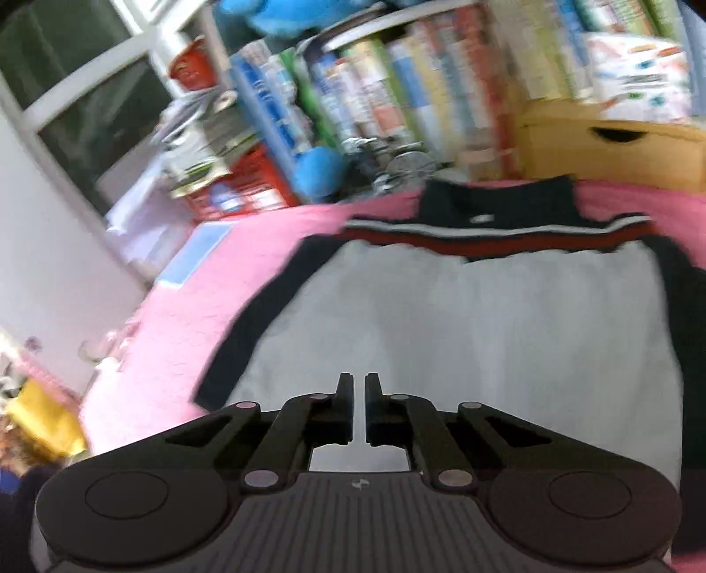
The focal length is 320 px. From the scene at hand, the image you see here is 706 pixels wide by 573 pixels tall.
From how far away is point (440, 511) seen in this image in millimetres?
46

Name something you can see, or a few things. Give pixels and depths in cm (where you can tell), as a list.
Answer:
- dark collar (499, 203): 34.2 cm
- shirt (486, 331): 25.4 cm
- bookshelf (375, 88)
- window (88, 110)

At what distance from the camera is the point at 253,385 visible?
33.9 cm

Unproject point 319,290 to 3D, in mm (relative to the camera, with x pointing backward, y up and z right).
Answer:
(-397, 13, -48)

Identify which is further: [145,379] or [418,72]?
[145,379]

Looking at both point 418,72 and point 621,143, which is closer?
point 621,143

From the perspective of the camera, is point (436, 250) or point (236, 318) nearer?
point (436, 250)

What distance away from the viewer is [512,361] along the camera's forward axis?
226 mm

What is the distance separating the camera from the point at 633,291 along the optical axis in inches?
7.88

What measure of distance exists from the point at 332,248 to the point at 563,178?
30.8cm

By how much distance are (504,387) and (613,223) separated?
20.3 cm

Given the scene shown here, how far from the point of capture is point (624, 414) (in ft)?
0.508

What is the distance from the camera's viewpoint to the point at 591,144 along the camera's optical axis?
249 mm

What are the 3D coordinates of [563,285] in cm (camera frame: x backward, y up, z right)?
(-24.2, 1.4, 17.3)

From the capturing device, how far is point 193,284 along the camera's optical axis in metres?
0.641

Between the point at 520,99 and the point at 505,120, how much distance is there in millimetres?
33

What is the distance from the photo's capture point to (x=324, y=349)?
0.327 meters

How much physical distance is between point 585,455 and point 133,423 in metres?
0.577
